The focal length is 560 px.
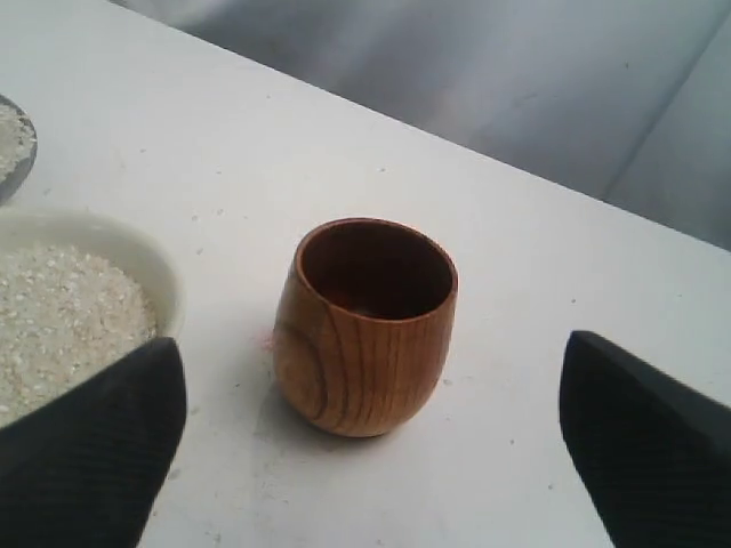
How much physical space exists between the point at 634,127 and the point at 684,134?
54 mm

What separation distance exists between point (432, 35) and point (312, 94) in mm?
210

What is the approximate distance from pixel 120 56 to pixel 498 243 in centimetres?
38.6

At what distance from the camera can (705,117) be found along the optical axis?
0.60 m

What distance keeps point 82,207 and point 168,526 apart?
0.21 m

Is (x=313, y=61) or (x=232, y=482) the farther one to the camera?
(x=313, y=61)

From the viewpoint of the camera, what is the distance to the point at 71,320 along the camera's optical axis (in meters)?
0.23

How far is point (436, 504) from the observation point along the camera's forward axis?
0.25 m

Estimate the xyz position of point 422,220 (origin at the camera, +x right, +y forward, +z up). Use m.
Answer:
(0.043, 0.418, 0.023)

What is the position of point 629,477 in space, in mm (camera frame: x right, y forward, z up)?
(42, 89, -36)

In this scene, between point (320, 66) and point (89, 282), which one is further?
point (320, 66)

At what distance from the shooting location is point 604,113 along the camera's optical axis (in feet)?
2.15

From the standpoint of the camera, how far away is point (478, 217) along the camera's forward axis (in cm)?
43.9

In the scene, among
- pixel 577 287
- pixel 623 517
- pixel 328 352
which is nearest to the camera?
pixel 623 517

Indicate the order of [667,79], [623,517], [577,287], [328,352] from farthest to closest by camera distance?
[667,79] → [577,287] → [328,352] → [623,517]

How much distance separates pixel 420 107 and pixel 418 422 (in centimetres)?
52.6

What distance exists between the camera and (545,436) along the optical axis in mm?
286

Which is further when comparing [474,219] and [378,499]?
[474,219]

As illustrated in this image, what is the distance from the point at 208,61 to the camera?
56.3 centimetres

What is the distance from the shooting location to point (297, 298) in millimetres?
220

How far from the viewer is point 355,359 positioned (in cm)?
21.9

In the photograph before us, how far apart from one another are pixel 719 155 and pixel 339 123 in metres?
0.40

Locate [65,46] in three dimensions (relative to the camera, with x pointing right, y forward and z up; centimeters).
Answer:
(-27.3, 52.0, 18.8)
